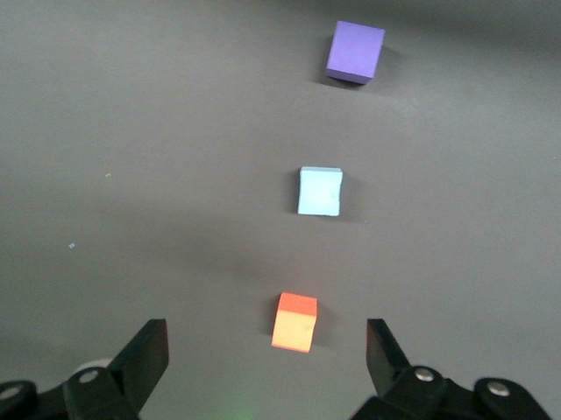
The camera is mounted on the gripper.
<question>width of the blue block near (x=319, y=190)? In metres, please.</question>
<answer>0.060</answer>
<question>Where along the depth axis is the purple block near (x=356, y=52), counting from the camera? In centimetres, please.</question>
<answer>43.6</answer>
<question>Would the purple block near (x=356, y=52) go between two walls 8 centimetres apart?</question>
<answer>Yep.</answer>
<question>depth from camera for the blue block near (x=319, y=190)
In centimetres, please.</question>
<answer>49.4</answer>
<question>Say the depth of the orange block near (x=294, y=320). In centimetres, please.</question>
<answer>52.3</answer>
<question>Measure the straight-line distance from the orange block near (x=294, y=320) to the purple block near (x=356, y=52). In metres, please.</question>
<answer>0.393</answer>
